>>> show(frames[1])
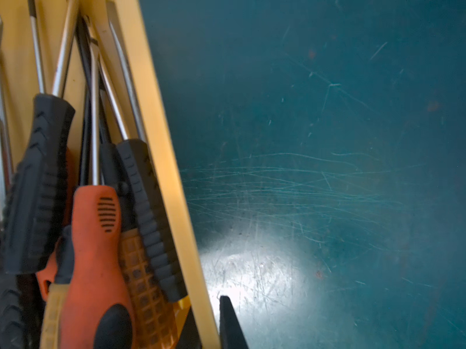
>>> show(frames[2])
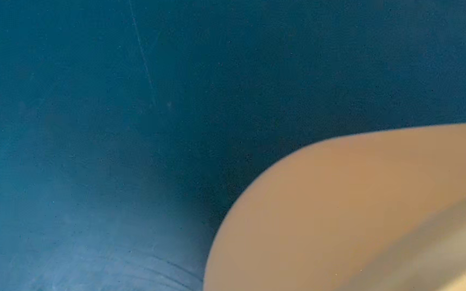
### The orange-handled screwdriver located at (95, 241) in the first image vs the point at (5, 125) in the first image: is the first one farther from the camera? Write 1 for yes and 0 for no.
0

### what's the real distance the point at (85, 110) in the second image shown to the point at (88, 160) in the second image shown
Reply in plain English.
The point at (85, 110) in the second image shown and the point at (88, 160) in the second image shown are 1.9 centimetres apart.

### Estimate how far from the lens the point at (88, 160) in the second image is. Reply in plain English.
The z-distance from the camera to the point at (88, 160) in the second image is 14.3 centimetres.

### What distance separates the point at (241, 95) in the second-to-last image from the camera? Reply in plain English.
In camera coordinates, the point at (241, 95) in the second-to-last image has a depth of 12.1 centimetres.

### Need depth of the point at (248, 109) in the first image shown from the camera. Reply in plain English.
Measured from the camera, the point at (248, 109) in the first image shown is 12.3 centimetres away.

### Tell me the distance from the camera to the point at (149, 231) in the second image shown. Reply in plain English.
The point at (149, 231) in the second image shown lies at roughly 15.0 centimetres from the camera.

